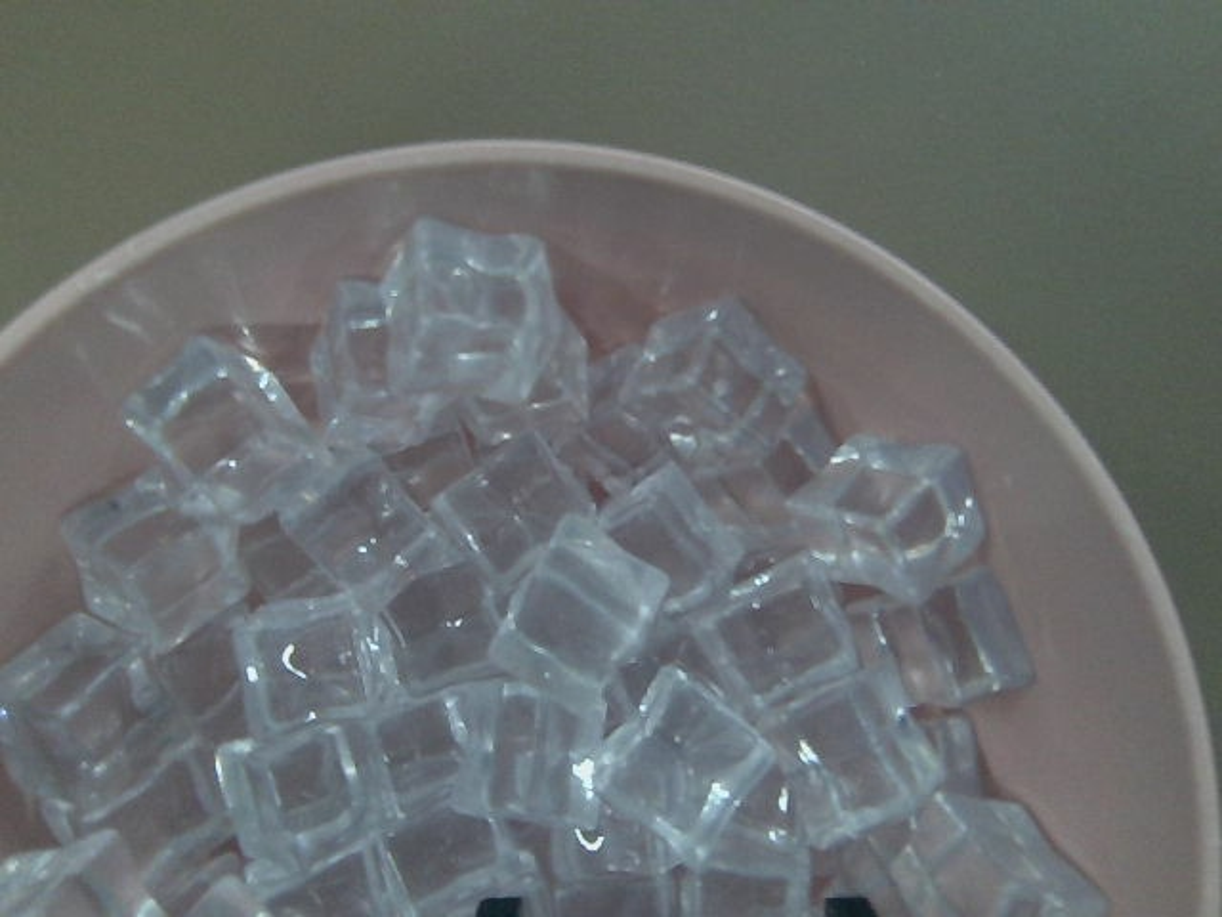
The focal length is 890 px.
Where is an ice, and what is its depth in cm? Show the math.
Location: (231, 438)
Opposite edges: (173, 361), (276, 506)
Apparent span = sqrt((276 - 173)**2 + (506 - 361)**2) = 178 px
True span ~ 3.1 cm
Depth = focal length * true span / apparent span = 890 * 3.1 / 178 = 15.5 cm
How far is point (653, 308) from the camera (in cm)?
17.0
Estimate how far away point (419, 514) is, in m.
0.169
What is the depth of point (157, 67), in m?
0.220
